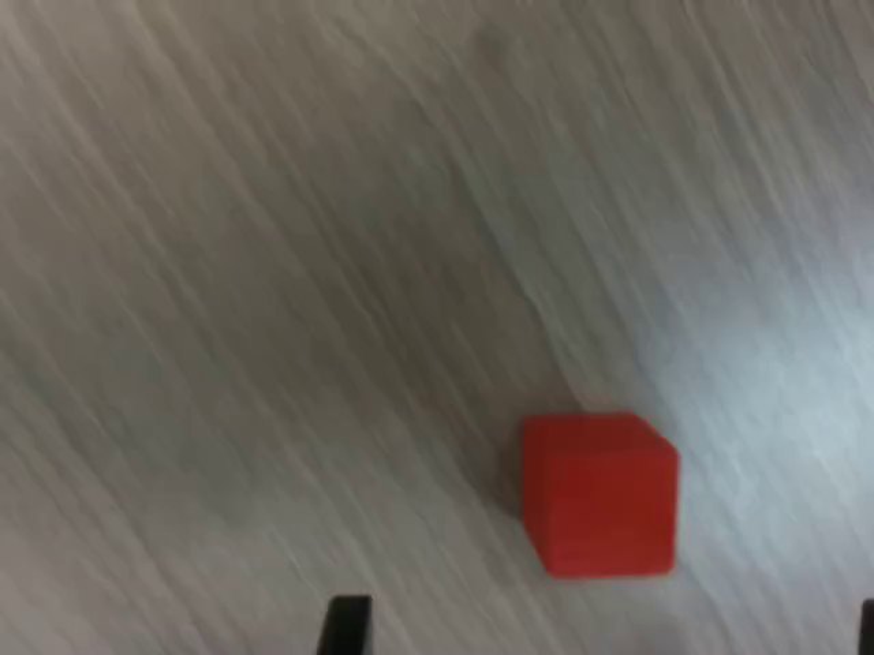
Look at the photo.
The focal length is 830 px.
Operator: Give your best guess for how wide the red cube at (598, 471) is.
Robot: around 1.3in
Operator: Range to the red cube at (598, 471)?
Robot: around 6.2in
